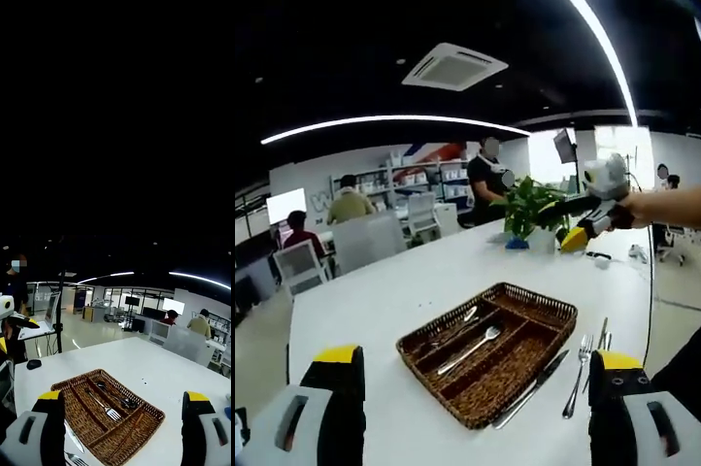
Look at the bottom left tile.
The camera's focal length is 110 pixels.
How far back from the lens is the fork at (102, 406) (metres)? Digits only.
0.343
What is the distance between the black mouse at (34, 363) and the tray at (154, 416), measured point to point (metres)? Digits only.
0.633
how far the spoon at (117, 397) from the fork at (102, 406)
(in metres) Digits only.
0.077
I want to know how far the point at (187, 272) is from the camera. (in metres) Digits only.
2.191
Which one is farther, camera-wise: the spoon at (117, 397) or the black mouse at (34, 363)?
black mouse
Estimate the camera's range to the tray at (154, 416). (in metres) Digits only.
0.308
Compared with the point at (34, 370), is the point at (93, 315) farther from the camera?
Yes
